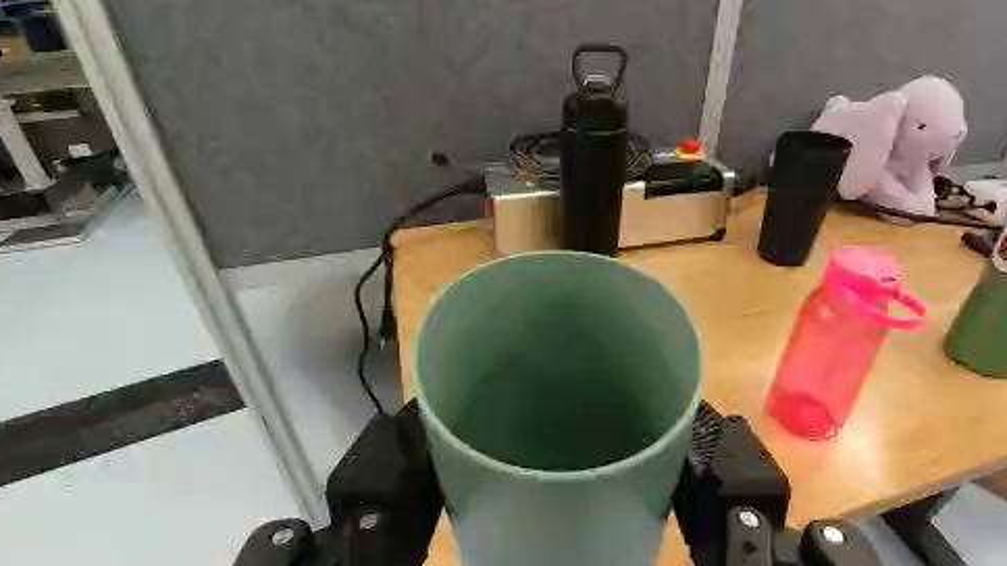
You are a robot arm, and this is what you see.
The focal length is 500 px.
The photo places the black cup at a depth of 632 mm.
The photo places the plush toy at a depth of 753 mm.
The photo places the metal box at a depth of 704 mm.
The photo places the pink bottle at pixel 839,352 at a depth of 394 mm.
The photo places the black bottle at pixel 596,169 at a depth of 538 mm.
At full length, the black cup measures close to 182 mm.
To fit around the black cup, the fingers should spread 80 mm.
